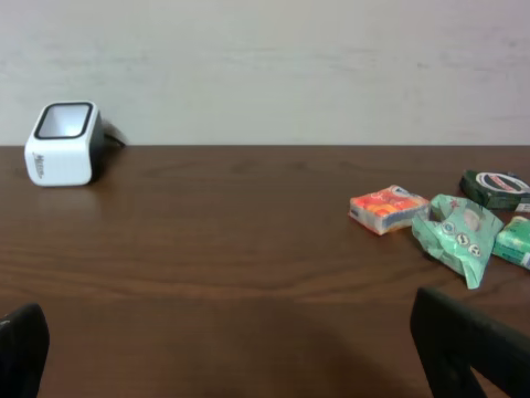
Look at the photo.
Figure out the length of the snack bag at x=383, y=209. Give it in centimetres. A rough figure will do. 8 centimetres
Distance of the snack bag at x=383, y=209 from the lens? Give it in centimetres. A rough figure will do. 39 centimetres
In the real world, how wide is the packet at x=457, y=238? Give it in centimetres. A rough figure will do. 8 centimetres
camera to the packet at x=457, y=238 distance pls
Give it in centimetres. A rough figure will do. 34 centimetres
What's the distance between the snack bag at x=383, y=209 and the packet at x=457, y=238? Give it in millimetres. 75 millimetres
